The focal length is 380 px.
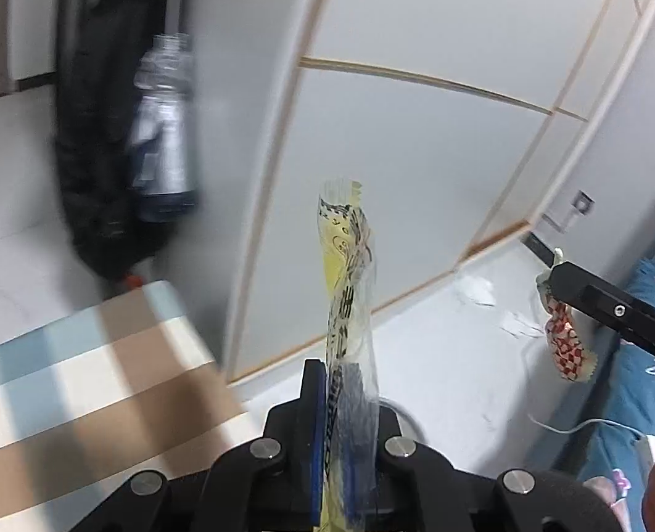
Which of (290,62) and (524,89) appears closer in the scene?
(290,62)

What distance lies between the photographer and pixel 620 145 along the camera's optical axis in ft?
3.908

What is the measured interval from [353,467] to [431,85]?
462 millimetres

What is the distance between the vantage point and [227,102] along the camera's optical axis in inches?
13.86

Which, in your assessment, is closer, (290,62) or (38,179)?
(290,62)

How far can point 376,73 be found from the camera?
0.356m

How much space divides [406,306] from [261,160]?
0.798 m

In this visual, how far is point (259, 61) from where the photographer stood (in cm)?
29.6

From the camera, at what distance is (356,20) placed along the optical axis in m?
0.291

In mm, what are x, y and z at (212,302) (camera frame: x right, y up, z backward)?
(-165, -51, -526)

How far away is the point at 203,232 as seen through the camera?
476 mm

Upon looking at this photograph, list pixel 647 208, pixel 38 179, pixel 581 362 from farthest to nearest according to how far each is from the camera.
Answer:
1. pixel 647 208
2. pixel 38 179
3. pixel 581 362

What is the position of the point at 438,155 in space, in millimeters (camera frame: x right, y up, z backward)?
(173, 175, -563)

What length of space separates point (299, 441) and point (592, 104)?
1.545 m

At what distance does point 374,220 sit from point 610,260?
4.642 feet

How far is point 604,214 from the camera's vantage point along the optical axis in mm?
1330

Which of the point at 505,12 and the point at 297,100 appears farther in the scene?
the point at 505,12

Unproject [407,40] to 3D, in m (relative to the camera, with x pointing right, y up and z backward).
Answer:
(0.083, 0.238, -0.344)

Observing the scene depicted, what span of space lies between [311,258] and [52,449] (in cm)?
40.5

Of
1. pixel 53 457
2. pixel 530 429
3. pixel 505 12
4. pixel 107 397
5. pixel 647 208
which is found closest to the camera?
pixel 53 457

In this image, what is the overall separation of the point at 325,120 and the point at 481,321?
0.995m

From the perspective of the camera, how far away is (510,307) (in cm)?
125.9

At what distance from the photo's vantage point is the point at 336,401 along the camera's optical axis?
8.8cm
